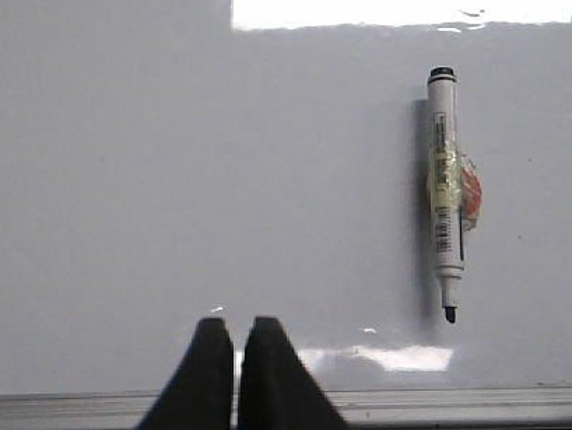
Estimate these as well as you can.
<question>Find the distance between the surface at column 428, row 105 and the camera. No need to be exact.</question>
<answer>38 centimeters</answer>
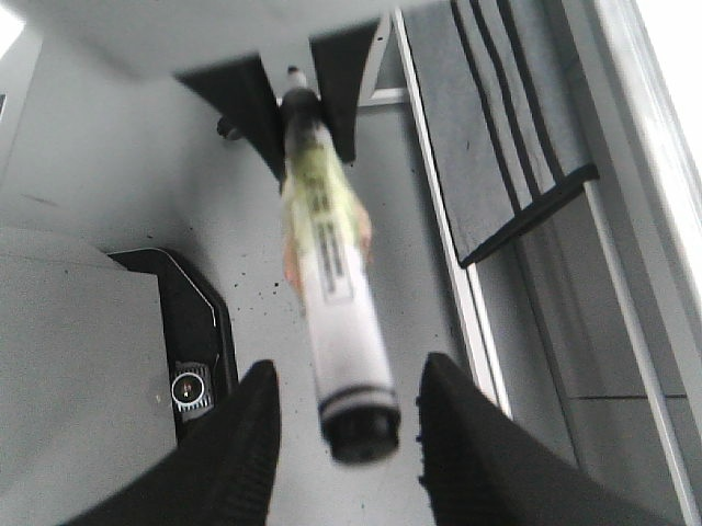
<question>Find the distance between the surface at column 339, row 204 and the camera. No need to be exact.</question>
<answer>13 centimeters</answer>
